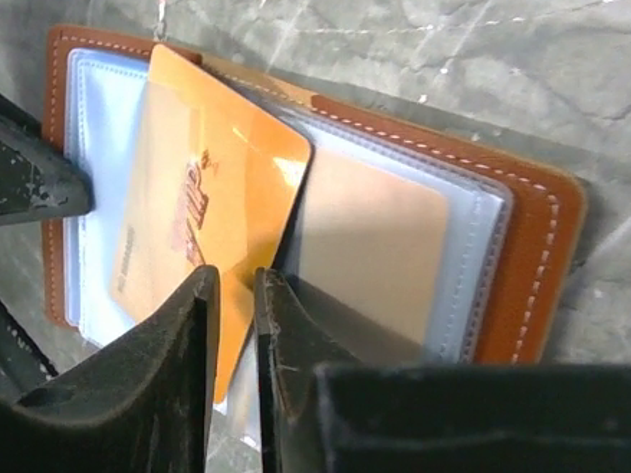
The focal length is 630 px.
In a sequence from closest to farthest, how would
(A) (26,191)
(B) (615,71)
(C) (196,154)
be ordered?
(B) (615,71) → (C) (196,154) → (A) (26,191)

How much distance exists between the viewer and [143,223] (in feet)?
0.568

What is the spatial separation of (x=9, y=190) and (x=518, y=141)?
14.5 cm

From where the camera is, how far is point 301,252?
5.54 inches

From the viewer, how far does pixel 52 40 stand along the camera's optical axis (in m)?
0.182

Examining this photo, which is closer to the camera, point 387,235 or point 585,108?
point 585,108

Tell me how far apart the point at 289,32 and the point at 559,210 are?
71 mm

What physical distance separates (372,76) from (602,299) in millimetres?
59

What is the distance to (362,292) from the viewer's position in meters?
0.131

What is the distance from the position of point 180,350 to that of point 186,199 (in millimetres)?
69

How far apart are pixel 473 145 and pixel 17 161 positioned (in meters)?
0.134

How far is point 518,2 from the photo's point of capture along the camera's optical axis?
10.4 cm

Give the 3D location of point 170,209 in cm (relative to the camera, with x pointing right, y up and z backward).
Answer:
(-3.9, 0.7, -16.4)

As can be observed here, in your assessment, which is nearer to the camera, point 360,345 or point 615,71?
point 615,71

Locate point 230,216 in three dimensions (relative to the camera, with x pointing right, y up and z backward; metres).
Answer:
(-0.021, 0.005, -0.149)

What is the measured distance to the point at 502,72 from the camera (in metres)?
0.109

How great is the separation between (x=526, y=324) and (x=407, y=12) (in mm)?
61

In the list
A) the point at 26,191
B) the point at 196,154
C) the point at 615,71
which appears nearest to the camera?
the point at 615,71

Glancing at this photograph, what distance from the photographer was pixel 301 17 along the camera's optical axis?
135 millimetres

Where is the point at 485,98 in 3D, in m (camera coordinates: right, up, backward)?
(0.030, 0.025, -0.113)

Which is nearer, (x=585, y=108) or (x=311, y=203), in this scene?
(x=585, y=108)

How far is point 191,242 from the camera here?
0.162 m

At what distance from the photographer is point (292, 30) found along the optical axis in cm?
13.8
